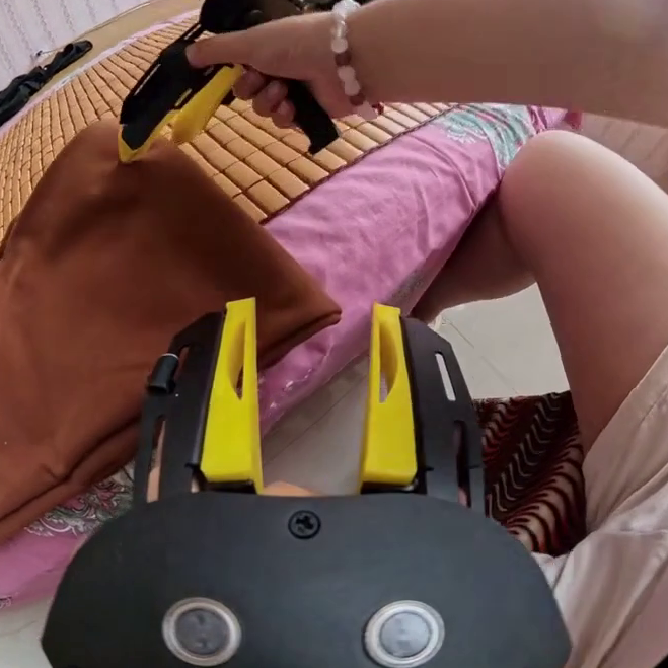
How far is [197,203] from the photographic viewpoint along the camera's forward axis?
0.180m

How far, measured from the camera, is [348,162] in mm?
246

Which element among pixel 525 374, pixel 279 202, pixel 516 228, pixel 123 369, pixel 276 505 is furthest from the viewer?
pixel 525 374

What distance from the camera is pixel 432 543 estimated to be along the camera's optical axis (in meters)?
0.048

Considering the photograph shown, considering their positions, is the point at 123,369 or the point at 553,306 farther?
the point at 553,306

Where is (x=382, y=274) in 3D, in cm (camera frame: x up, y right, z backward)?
(5.2, 4.3, -24.4)

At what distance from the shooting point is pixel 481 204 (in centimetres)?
30.2

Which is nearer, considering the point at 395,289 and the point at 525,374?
the point at 395,289

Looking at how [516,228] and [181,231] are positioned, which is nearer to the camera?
[181,231]

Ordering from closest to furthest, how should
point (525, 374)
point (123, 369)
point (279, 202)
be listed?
1. point (123, 369)
2. point (279, 202)
3. point (525, 374)

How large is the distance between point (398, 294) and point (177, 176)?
0.747 ft

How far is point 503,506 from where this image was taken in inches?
9.29

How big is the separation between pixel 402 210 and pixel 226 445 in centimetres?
24.4

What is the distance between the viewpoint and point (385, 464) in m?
0.068

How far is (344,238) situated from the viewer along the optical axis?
0.227 metres

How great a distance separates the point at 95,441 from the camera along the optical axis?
0.142m

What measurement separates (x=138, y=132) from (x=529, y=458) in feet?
1.554

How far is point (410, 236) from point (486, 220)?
17.8 cm

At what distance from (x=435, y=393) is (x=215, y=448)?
65 mm

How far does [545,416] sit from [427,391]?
0.303m

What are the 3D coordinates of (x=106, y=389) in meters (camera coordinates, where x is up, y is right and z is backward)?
(-0.041, -0.146, -0.147)

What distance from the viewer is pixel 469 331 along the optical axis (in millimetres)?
783

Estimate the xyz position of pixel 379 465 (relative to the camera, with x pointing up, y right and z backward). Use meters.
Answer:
(-0.033, 0.012, -0.068)
